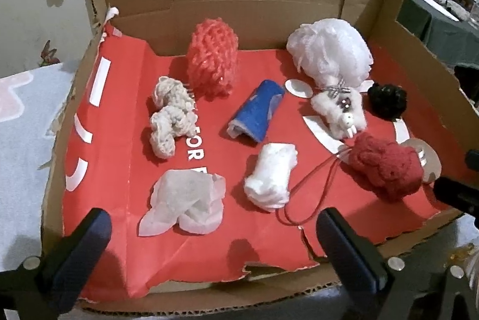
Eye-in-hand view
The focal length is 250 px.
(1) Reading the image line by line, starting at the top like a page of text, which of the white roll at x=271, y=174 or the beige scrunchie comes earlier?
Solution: the beige scrunchie
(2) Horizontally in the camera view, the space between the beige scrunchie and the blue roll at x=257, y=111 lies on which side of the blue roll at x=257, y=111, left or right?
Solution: left
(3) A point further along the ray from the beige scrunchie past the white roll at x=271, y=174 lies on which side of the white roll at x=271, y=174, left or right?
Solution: right
